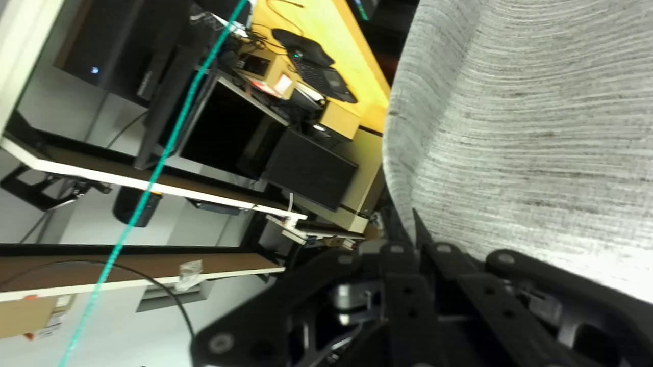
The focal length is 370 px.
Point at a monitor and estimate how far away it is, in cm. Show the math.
Position in the image: (313, 167)
Opposite edges: (272, 151), (346, 190)
Apparent size = sqrt((346 - 272)**2 + (190 - 151)**2) = 84 px
Real size ~ 56.6 cm
Distance from the camera = focal length * real size / apparent size = 370 * 56.6 / 84 = 249.3 cm
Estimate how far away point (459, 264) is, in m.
0.117
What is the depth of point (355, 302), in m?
0.123
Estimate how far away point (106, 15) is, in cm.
112.8
